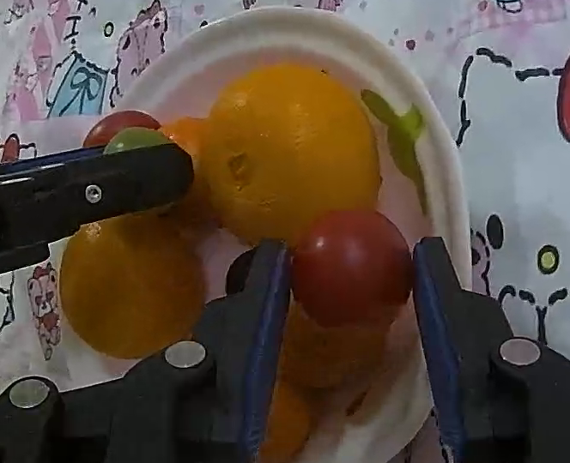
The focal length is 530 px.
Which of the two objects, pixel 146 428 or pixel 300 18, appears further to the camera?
pixel 300 18

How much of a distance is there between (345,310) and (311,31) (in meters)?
0.117

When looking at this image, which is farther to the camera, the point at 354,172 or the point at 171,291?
the point at 171,291

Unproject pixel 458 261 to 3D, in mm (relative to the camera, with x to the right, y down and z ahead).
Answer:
(47, 9, 139)

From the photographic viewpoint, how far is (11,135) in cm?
31.3

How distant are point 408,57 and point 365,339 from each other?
0.097 m

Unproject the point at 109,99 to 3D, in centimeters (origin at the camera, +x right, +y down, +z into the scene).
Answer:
(-9.8, -6.8, 27.4)

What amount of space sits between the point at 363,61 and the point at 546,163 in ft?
0.235

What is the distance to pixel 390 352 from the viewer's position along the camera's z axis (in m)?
0.160

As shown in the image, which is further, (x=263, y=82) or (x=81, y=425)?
(x=263, y=82)

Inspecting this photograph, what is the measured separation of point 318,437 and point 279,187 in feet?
0.281

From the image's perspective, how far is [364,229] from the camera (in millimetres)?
120

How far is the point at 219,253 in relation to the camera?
216mm

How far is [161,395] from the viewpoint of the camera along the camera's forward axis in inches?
2.91

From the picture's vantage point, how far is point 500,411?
0.230 ft

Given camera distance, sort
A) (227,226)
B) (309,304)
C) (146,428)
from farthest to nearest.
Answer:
(227,226) > (309,304) > (146,428)

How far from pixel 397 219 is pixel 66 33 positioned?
0.859 feet

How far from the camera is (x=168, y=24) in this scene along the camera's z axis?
0.252m

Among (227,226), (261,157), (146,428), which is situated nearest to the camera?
(146,428)

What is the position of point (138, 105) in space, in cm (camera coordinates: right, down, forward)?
(-7.1, -5.8, 24.3)

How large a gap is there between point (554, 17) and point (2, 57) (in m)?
0.382

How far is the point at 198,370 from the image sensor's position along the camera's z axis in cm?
7.9

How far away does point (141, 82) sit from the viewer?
241 mm
